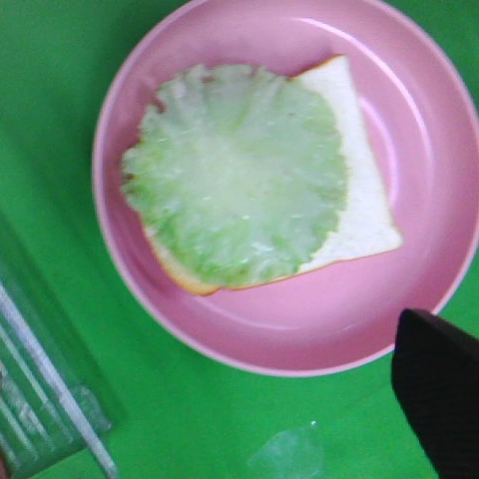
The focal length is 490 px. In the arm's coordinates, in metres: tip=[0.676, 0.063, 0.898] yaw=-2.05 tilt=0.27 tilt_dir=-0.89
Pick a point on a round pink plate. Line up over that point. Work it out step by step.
Round pink plate: at (322, 321)
Going straight down, the gripper lands at: (161, 246)
Error right in the picture ≈ 0.095 m
Error up in the picture ≈ -0.046 m
Picture right, in the arm's axes = (cos(yaw), sin(yaw)) = (cos(-2.05), sin(-2.05)) = (-0.461, -0.887)
Picture up, in the arm's axes = (-sin(yaw), cos(yaw)) = (0.887, -0.461)
Move = error right * picture right + error up * picture up = 0.095 * (-0.461, -0.887) + (-0.046) * (0.887, -0.461) = (-0.085, -0.063) m
Goal = tip + move = (0.676, 0.063) + (-0.085, -0.063) = (0.591, 0.000) m
Distance to move = sqrt((-0.085)^2 + (-0.063)^2) = 0.106 m
Lined up before the move (within 0.02 m)? 0.106 >= 0.02, so no
